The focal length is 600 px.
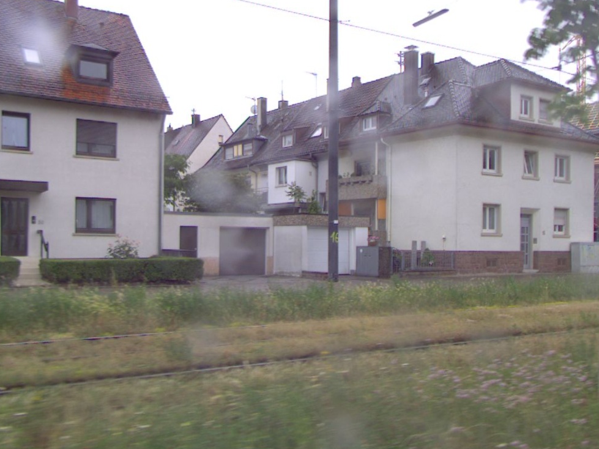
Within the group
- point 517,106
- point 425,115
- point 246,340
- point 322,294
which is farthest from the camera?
point 517,106

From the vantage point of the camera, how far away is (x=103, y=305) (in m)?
10.2

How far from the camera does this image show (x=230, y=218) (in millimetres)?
26062

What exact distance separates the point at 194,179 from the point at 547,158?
18473 mm

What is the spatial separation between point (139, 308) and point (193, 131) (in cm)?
4718

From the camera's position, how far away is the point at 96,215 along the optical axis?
22553 millimetres

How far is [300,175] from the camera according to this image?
37183mm

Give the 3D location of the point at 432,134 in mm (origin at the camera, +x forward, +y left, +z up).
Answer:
(29521, -6339, 4121)

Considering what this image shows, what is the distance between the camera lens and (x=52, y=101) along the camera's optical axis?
2123 cm

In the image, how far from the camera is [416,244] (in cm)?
2979

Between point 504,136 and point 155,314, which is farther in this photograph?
point 504,136

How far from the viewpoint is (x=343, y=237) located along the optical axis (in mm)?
27753

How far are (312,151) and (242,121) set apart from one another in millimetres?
14626

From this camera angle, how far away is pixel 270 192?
38492mm

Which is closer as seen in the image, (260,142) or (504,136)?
(504,136)

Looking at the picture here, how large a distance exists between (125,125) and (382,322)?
1536 centimetres

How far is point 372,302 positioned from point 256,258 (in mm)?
14016

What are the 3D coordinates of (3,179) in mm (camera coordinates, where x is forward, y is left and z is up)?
(19366, 9843, 1444)

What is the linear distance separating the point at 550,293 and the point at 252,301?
9.23 meters

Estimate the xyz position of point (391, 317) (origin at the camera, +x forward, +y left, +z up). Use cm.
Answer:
(1152, -172, -170)

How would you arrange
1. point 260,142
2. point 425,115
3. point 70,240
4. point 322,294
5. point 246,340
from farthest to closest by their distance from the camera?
point 260,142 → point 425,115 → point 70,240 → point 322,294 → point 246,340

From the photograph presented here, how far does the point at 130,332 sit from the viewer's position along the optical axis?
9.49 meters

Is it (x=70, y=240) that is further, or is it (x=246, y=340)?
(x=70, y=240)
